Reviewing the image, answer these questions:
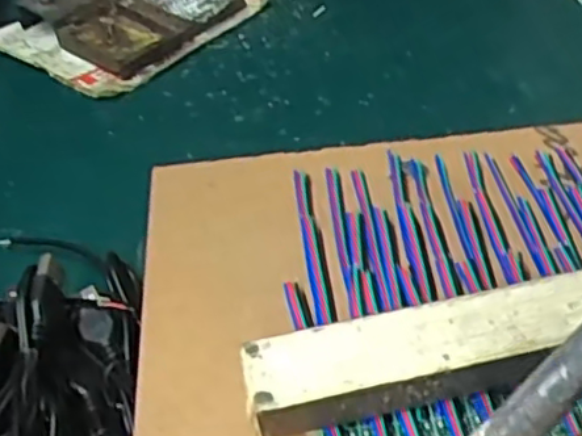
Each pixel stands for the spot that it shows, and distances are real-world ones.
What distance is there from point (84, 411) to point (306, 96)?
234mm

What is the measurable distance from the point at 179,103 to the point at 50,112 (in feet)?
0.245

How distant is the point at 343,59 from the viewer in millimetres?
478

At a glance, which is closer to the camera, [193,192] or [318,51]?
[193,192]

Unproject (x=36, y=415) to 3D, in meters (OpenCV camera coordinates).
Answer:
(-0.087, 0.067, 0.265)

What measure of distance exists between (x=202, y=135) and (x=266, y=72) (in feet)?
0.228

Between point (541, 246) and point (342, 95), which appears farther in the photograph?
point (342, 95)

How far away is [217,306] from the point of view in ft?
0.972

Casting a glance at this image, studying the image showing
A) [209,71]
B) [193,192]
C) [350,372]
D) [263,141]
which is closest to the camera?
[350,372]

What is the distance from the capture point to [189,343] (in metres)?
0.280

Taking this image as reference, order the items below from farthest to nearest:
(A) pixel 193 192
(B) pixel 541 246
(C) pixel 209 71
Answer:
1. (C) pixel 209 71
2. (A) pixel 193 192
3. (B) pixel 541 246

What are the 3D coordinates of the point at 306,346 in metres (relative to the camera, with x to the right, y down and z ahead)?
(0.005, 0.041, 0.245)

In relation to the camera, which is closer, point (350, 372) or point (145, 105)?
point (350, 372)

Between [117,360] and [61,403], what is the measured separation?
26 millimetres

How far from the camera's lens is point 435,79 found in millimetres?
455

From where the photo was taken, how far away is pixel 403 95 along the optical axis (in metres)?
0.445

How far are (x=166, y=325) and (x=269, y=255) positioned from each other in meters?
0.052

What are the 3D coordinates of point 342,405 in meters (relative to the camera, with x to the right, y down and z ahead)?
(0.016, 0.057, 0.235)

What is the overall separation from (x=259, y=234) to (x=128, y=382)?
0.260 feet

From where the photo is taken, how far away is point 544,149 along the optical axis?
1.142ft

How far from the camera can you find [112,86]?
46.5 centimetres

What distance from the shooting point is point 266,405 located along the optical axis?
0.755ft

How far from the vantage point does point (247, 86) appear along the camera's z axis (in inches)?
18.17
